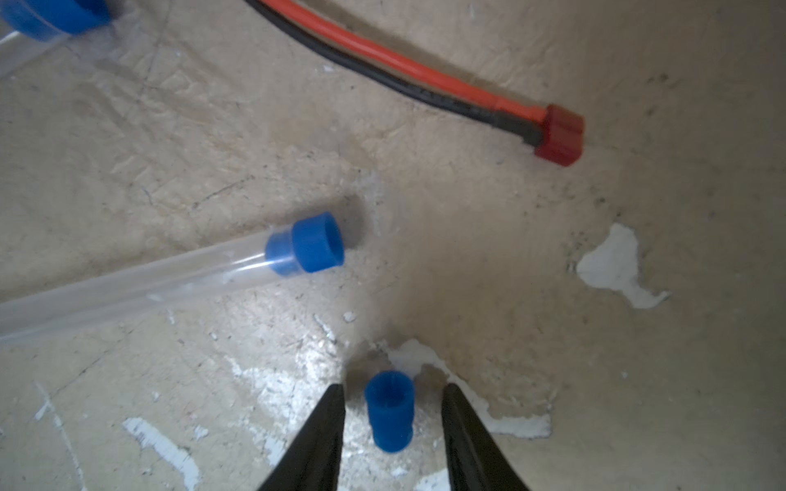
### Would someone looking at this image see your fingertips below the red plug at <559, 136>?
Yes.

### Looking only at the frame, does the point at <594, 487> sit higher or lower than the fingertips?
In the frame, the point at <594, 487> appears lower than the fingertips.

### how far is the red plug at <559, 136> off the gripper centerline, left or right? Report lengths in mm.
Close to 45 millimeters right.

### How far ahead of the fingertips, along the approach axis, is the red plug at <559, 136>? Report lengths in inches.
Around 0.7 inches forward.

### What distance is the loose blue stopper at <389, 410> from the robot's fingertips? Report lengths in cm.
1.1 centimeters, roughly.

